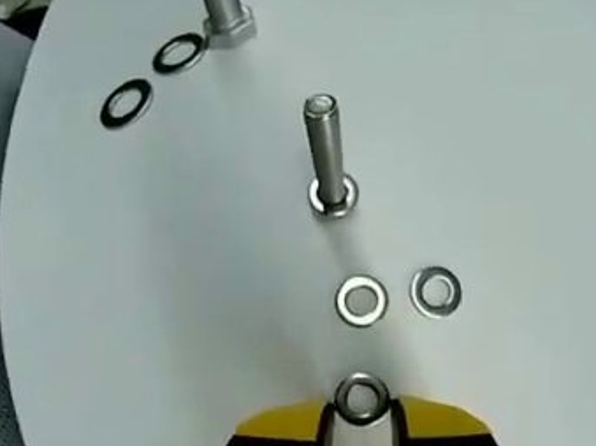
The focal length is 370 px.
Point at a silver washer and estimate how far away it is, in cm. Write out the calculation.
Pixel: (361, 281)
Edge pixels: (343, 320), (380, 282)
Size in the image = sqrt((380 - 343)**2 + (320 - 282)**2) = 53 px
Real size ~ 2.0 cm
Distance from the camera = focal length * real size / size in the image = 370 * 2.0 / 53 = 14.0 cm
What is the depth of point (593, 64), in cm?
18.2
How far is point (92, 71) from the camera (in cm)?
19.1
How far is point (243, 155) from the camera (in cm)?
16.0
